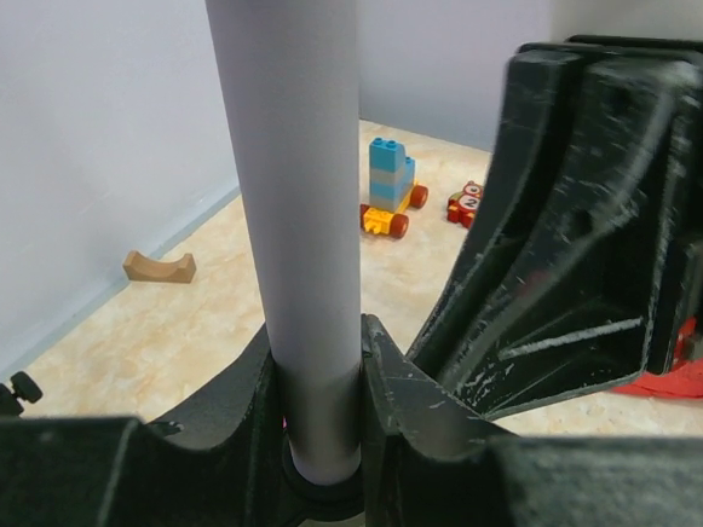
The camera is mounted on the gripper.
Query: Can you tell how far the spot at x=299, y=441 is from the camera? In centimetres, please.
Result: Roughly 11.6 cm.
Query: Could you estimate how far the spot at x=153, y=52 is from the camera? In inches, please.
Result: Close to 22.0 in.
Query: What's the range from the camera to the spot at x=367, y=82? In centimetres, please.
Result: Close to 87.7 cm.
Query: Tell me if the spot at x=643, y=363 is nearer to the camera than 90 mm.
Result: nope
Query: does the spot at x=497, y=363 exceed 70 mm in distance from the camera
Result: yep
